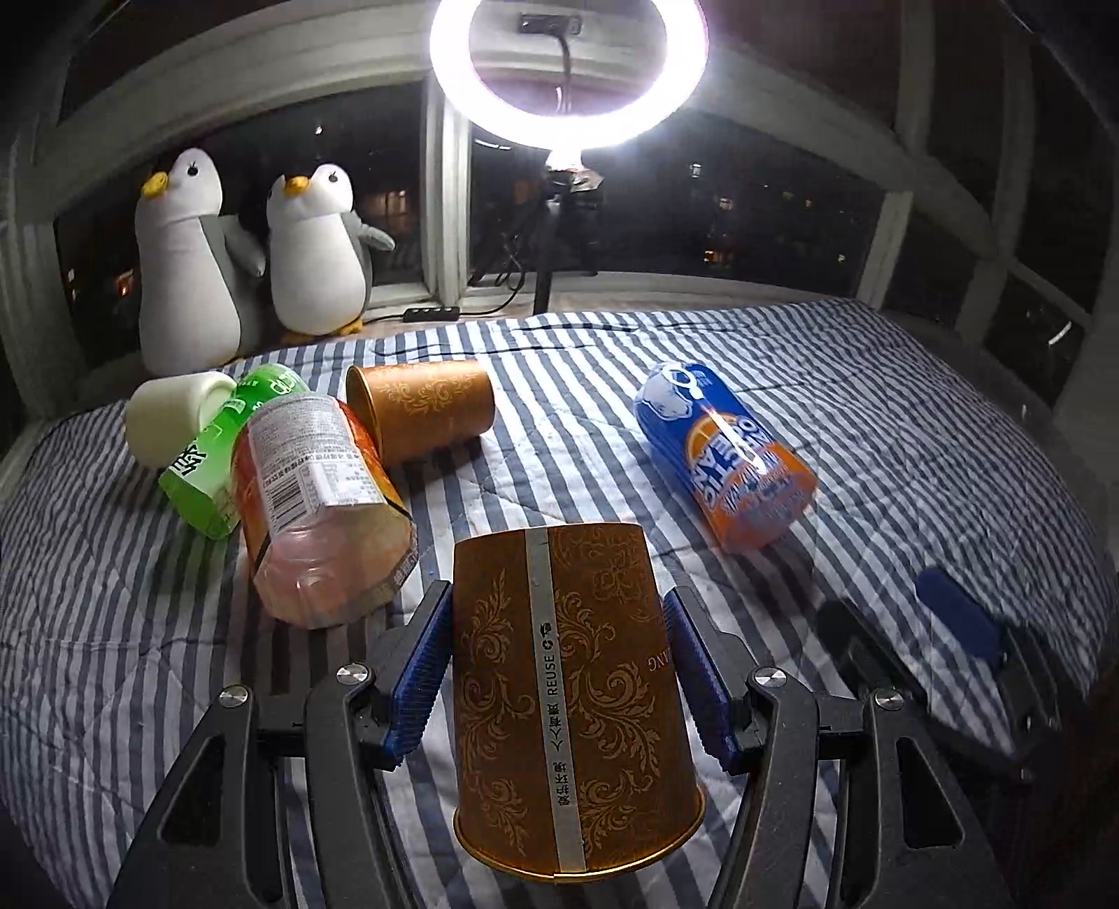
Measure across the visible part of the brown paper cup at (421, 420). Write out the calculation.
Actual span ~ 5.6 cm
Edge pixels: (418, 363), (423, 455)
Span in pixels = sqrt((423 - 418)**2 + (455 - 363)**2) = 92 px
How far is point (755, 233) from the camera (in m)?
0.611
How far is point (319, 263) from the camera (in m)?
0.371
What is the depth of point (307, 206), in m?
0.328
